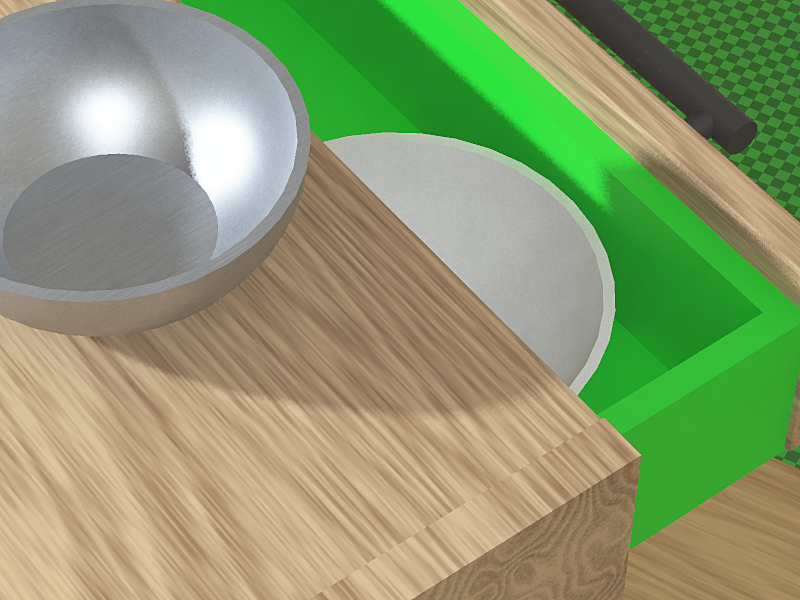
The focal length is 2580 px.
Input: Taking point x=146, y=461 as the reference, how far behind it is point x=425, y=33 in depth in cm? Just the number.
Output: 14.1
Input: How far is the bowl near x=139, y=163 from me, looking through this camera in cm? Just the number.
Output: 61.9
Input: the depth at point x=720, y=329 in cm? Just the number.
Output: 65.1
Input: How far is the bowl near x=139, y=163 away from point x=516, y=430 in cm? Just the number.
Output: 11.7
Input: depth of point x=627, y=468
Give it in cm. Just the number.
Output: 56.9
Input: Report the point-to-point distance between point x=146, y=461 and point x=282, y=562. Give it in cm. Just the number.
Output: 4.1
